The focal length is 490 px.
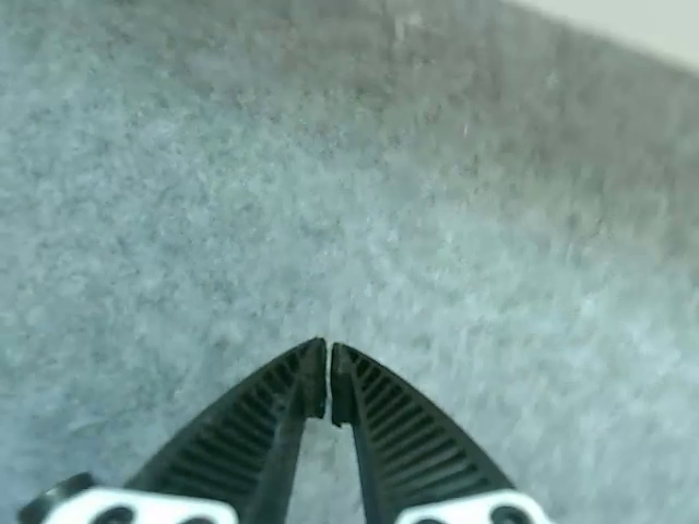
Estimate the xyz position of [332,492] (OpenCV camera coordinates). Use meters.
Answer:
(-0.008, 0.065, 0.139)

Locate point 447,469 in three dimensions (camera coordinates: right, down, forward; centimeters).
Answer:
(1.5, 3.6, 8.5)

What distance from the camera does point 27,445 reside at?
13.5 centimetres

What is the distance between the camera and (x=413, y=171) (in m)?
0.176

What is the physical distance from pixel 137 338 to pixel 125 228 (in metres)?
0.036

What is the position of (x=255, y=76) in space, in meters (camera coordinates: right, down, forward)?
(-0.040, -0.069, 0.182)

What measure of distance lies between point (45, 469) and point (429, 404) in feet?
0.357

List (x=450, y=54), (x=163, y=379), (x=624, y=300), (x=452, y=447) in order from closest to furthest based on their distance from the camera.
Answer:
(x=452, y=447), (x=163, y=379), (x=624, y=300), (x=450, y=54)

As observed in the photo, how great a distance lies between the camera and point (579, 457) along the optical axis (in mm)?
148

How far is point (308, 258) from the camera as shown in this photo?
16.1 cm

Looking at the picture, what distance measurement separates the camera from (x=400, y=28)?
0.648 feet

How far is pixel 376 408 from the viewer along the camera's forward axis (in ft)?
0.338

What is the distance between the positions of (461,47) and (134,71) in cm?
12.4

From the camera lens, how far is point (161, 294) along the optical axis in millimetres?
152

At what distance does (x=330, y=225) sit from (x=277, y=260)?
21mm

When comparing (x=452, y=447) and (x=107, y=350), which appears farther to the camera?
(x=107, y=350)

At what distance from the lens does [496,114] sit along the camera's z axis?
18.9 centimetres

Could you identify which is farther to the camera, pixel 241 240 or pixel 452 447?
pixel 241 240

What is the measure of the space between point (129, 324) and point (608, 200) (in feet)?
0.552

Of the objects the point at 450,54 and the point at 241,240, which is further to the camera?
the point at 450,54

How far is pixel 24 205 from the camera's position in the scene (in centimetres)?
15.7

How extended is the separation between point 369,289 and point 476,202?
0.167ft

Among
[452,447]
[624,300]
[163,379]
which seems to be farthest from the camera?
[624,300]
